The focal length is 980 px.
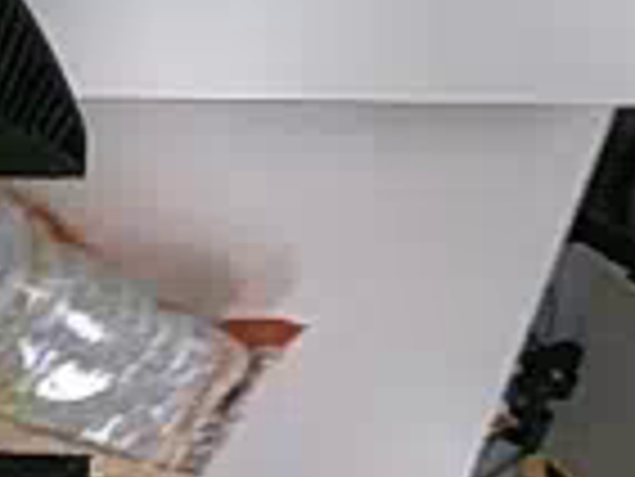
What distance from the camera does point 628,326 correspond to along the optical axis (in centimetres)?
231.7

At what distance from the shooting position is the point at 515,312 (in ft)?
1.948

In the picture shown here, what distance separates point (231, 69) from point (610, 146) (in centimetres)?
188.3

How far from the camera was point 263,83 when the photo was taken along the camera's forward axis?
0.315 metres

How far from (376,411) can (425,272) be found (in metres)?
0.095

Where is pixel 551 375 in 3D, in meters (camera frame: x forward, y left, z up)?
(2.314, -0.569, -0.333)

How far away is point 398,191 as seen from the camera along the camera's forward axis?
0.451m

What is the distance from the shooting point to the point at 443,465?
63.3 centimetres

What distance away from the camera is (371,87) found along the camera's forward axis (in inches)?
13.65

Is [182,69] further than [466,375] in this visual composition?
No

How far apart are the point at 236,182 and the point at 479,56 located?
0.105 metres

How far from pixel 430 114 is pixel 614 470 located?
2.112 metres

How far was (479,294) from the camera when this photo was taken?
551mm

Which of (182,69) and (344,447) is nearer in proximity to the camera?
(182,69)

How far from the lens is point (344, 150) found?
1.365 feet

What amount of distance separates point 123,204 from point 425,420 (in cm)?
29.1

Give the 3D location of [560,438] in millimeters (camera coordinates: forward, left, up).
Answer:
(2439, -626, -515)

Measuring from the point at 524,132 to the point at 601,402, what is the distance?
2.016 m

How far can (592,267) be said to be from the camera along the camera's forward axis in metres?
2.308

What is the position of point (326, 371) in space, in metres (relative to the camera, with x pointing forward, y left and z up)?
(0.488, -0.005, -0.067)
